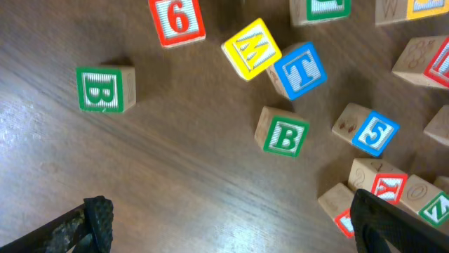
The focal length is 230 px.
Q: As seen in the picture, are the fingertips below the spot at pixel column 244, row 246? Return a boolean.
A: False.
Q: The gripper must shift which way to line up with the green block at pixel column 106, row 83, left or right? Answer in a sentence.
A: In this image, the green block at pixel column 106, row 83 sits on the gripper's left.
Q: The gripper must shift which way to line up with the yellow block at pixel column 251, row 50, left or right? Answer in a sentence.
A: In this image, the yellow block at pixel column 251, row 50 sits on the gripper's right.
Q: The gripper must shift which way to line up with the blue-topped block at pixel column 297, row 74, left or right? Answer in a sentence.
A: In this image, the blue-topped block at pixel column 297, row 74 sits on the gripper's right.
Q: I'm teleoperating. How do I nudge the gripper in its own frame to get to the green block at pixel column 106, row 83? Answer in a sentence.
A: In the gripper's frame, the offset from the fingertips to the green block at pixel column 106, row 83 is 7.8 cm left, 3.2 cm up and 7.8 cm forward.
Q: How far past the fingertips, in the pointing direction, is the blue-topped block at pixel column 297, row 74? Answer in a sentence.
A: Measured along the approach axis, the fingertips are short of the blue-topped block at pixel column 297, row 74 by 9.0 cm.
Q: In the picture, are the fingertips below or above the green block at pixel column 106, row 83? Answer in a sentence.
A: In the picture, the fingertips are below the green block at pixel column 106, row 83.
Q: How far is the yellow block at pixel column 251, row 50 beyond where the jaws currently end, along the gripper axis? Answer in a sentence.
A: The along-axis distance from the fingertips to the yellow block at pixel column 251, row 50 works out to 8.9 cm.
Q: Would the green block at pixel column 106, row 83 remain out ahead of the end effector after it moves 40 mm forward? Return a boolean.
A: true
